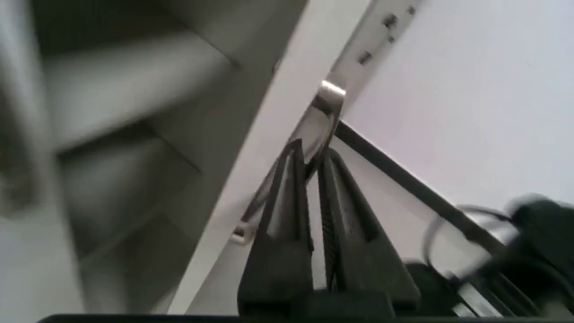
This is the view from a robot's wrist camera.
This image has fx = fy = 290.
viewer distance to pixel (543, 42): 24.6 inches
